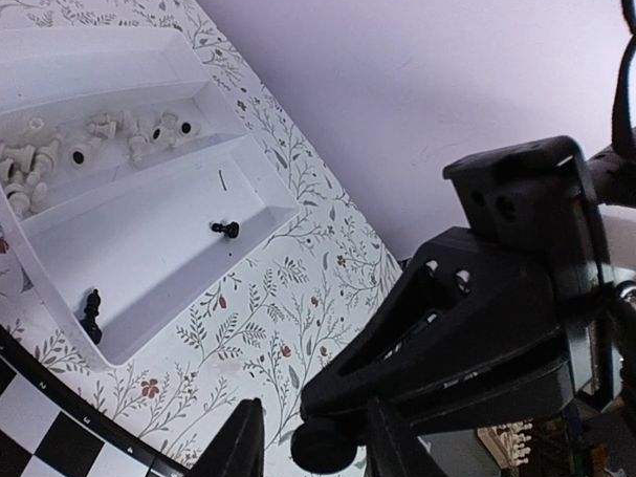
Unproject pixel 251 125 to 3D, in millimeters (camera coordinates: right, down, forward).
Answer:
(-87, -149, 451)

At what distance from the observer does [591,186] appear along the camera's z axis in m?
0.082

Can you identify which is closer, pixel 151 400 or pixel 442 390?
pixel 442 390

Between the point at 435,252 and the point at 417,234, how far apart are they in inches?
21.60

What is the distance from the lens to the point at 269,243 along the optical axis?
1.233 feet

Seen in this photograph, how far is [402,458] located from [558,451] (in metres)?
3.406

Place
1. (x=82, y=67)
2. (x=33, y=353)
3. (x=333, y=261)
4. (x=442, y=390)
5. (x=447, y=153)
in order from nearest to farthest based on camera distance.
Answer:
(x=442, y=390), (x=33, y=353), (x=82, y=67), (x=333, y=261), (x=447, y=153)

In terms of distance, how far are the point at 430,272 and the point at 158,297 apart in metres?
0.201

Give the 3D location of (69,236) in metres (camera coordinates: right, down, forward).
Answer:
(-0.171, -0.001, 0.205)

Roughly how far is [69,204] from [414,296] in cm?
21.4

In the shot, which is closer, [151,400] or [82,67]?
[151,400]

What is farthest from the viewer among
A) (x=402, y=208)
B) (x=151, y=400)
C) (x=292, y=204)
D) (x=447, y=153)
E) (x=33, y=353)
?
(x=402, y=208)

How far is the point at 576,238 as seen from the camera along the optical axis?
8.1 centimetres

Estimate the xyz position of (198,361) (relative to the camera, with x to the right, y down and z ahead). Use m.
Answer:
(-0.090, 0.093, 0.250)

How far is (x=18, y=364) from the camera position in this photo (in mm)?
137

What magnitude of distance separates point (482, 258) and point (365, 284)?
1.326 feet

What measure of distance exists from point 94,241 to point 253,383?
16.9 centimetres

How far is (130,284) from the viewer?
231mm

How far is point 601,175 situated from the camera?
107 millimetres

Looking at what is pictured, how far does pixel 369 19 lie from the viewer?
18.91 inches

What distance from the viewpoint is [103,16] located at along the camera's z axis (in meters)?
0.304

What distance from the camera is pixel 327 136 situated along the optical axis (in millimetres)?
598

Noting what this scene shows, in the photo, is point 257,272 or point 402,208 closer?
point 257,272
